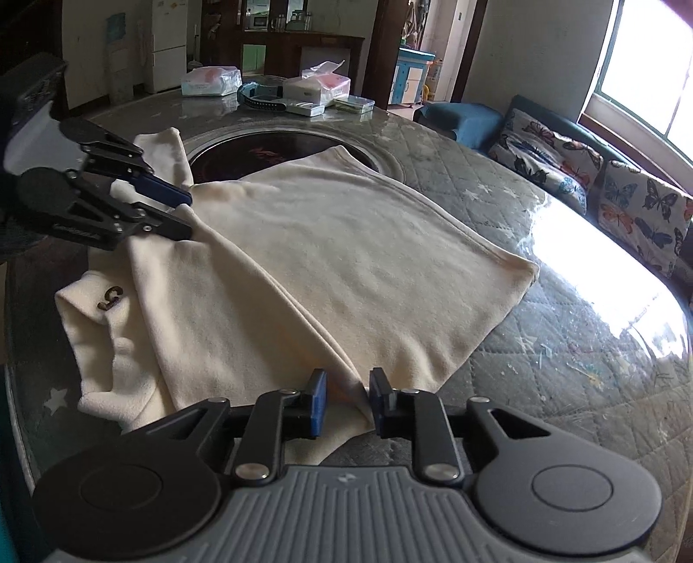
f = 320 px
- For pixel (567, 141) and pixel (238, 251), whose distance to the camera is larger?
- Pixel (567, 141), by depth.
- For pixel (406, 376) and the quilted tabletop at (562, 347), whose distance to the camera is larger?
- The quilted tabletop at (562, 347), by depth.
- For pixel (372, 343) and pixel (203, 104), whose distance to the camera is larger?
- Pixel (203, 104), by depth.
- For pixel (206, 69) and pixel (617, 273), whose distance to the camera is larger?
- Pixel (206, 69), by depth.
